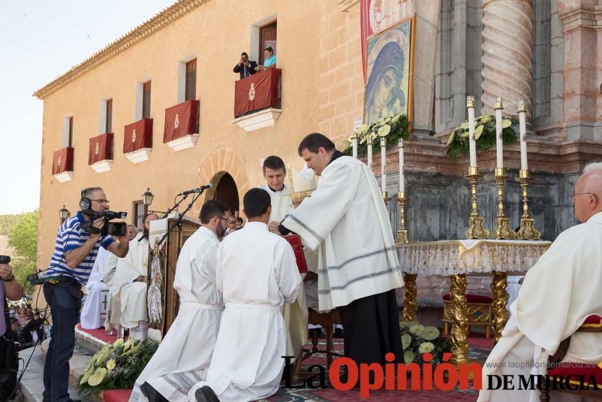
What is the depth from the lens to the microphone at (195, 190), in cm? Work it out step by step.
Edge pixels: (179, 195), (212, 184)
Real span across the view ≈ 29.1 cm
Span in pixels = √((212 − 179)² + (195 − 184)²) = 35 px
Focal length ≈ 710 px
Depth = focal length × real span / span in pixels = 710 × 29.1 / 35 = 590.3 cm
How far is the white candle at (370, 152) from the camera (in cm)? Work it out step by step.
Edge pixels: (369, 135), (369, 168)
Real span across the view ≈ 28.7 cm
Span in pixels = 168 − 135 = 33 px
Depth = focal length × real span / span in pixels = 710 × 28.7 / 33 = 617.5 cm
